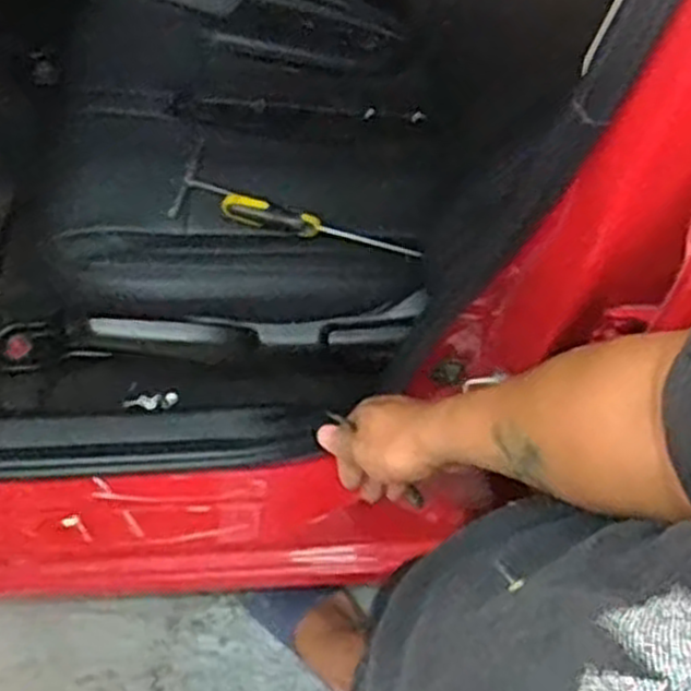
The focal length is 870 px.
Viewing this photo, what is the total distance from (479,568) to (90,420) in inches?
29.04

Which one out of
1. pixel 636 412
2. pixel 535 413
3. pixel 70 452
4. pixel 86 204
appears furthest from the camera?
pixel 70 452

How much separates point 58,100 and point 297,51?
41.4cm

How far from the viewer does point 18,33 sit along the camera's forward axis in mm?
1300

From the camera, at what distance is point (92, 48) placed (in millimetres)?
1282

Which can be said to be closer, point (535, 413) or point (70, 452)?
point (535, 413)

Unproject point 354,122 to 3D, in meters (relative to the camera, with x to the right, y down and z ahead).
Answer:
(0.012, -0.303, 1.155)

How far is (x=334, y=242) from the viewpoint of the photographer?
3.494 ft

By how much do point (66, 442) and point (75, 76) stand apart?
53.8 centimetres

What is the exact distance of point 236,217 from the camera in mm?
1044

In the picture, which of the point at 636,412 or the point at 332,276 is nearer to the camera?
the point at 636,412

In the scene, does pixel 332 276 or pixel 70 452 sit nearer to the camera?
pixel 332 276

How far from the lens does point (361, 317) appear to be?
1030mm

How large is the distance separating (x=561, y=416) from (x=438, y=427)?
14.6 centimetres

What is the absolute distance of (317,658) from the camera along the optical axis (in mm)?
1353

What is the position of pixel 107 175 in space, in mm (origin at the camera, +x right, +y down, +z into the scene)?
(-284, -208, 1057)

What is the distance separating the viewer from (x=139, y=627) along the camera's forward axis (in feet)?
4.58

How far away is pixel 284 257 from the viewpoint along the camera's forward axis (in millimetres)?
1057

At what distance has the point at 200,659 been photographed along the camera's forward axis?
1.40 meters

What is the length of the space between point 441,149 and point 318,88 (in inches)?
7.30

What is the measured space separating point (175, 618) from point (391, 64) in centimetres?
87.3

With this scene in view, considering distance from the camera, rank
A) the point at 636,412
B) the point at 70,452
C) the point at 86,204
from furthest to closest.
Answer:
the point at 70,452, the point at 86,204, the point at 636,412

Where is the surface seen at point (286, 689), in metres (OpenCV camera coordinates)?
(-0.079, 0.486, 1.372)
